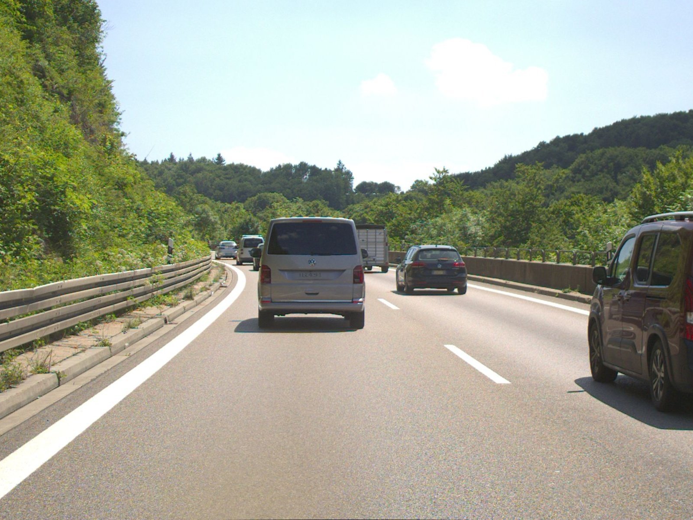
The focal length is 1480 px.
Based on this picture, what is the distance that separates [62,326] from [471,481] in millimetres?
10264

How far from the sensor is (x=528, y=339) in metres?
23.5

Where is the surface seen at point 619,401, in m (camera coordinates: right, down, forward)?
(2.63, 1.36, 14.36)

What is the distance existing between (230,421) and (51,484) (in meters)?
3.28

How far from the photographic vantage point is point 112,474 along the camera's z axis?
9656 millimetres

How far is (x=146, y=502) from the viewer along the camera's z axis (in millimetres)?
8703

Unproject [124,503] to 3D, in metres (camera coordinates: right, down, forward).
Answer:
(-1.30, 1.41, 8.65)

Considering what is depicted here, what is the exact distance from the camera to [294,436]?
1161 cm

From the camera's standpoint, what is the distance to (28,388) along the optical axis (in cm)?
1398

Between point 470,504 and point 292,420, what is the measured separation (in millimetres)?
4134

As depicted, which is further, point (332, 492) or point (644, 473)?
point (644, 473)

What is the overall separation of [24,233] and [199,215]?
1830 inches

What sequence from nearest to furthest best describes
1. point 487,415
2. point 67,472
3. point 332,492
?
point 332,492 → point 67,472 → point 487,415

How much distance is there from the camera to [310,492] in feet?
29.5

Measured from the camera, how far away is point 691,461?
10.6 meters

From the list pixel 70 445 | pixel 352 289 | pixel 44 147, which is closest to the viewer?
pixel 70 445

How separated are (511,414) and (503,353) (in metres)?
7.40

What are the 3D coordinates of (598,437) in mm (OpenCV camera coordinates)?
(1995, 1392, 11767)

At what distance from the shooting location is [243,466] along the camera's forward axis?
10.0 m

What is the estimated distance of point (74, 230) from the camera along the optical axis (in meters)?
32.1

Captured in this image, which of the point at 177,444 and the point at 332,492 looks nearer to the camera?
the point at 332,492

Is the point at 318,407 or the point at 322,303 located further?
the point at 322,303

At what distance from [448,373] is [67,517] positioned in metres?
9.49
